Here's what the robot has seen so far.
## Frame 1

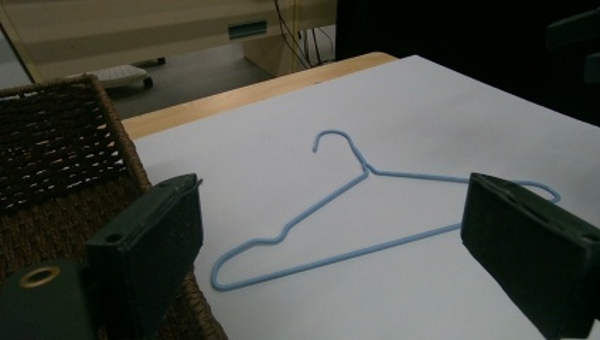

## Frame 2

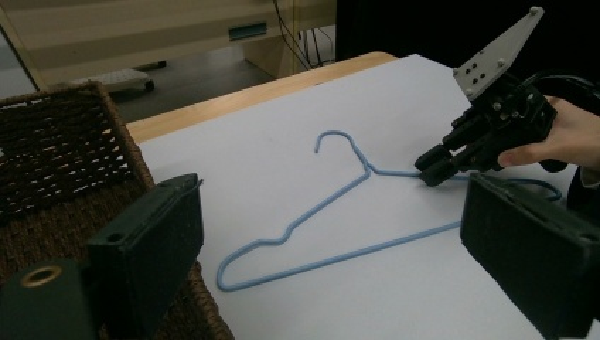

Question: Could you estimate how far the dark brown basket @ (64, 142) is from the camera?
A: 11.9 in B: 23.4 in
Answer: A: 11.9 in

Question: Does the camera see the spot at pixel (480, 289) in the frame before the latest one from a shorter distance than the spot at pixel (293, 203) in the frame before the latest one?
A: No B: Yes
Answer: B: Yes

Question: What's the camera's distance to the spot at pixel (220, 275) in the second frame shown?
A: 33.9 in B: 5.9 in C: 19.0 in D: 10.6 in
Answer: D: 10.6 in

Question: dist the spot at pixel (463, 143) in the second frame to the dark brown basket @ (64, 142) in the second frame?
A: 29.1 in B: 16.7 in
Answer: B: 16.7 in

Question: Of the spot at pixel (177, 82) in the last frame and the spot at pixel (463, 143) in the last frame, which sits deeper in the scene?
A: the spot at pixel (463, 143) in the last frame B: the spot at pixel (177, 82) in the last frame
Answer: B: the spot at pixel (177, 82) in the last frame

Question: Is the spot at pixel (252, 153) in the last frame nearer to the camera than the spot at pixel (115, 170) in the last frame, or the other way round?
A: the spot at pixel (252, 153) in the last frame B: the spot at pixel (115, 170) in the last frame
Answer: B: the spot at pixel (115, 170) in the last frame

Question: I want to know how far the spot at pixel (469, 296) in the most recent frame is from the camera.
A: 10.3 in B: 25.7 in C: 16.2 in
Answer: A: 10.3 in

